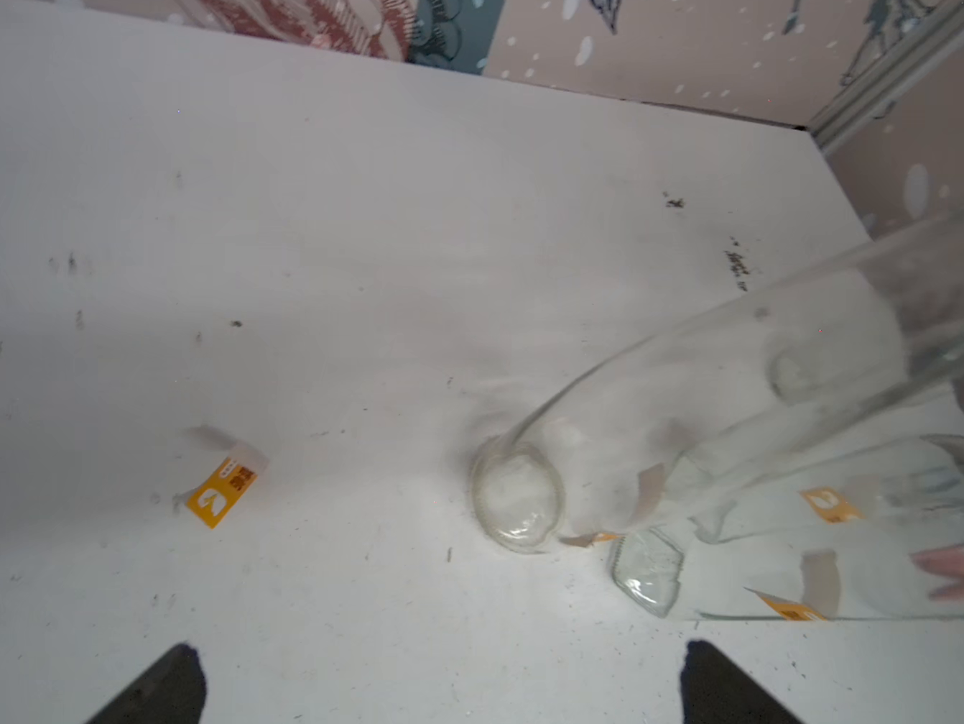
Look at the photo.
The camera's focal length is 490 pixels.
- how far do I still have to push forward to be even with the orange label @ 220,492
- 15.5 centimeters more.
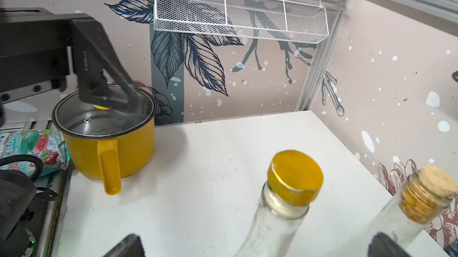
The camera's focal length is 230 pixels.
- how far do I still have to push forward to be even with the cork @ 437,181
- 5.9 centimeters more.
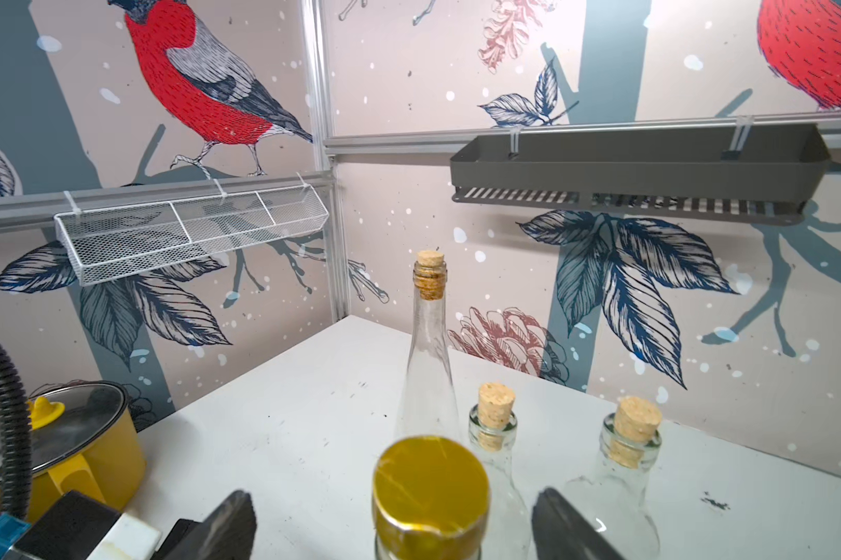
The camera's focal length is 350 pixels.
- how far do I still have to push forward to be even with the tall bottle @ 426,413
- 18.6 centimeters more.
